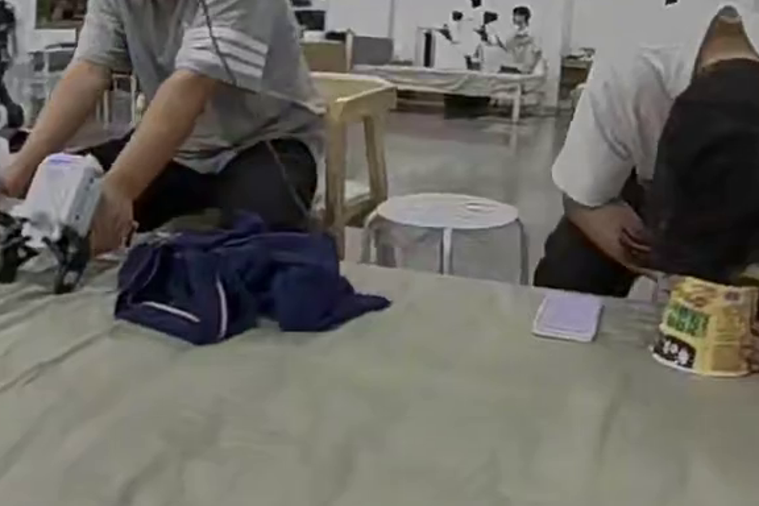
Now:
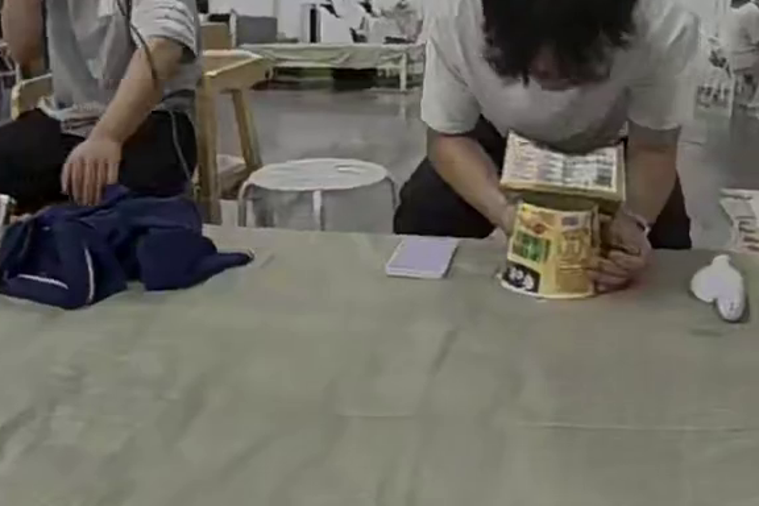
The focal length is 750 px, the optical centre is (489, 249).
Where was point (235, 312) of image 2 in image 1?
[377, 365]
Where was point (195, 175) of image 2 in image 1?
[317, 203]
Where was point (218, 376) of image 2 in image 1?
[366, 438]
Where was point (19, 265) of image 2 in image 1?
[145, 291]
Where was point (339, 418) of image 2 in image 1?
[501, 499]
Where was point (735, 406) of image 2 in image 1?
out of view
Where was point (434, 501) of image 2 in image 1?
out of view
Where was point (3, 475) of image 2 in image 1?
out of view
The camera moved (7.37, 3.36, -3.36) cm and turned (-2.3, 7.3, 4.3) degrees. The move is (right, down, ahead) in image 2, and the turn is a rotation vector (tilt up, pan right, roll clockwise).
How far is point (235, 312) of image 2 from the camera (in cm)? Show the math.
Match in image 1: (377, 365)
Lens distortion: too large to triangulate
Depth: about 79.9 cm
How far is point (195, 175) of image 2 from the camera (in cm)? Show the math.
Match in image 1: (317, 203)
Lens distortion: too large to triangulate
Depth: about 152.2 cm
